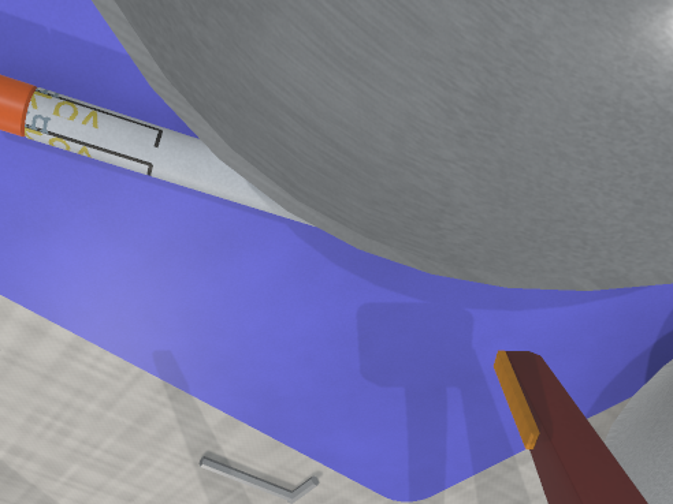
**Which way to the marker from the tool tip, left or right?**
From what I can see, left.

**Does aligning the hand with the point at (78, 473) involve moving right? (yes/no)**
No.

**Is the gripper more to the left than the point at (547, 325) is? (yes/no)**
Yes.

**Which do the jaws come closer to, the hex key or the point at (231, 429)?**
It's the point at (231, 429) that's closer.

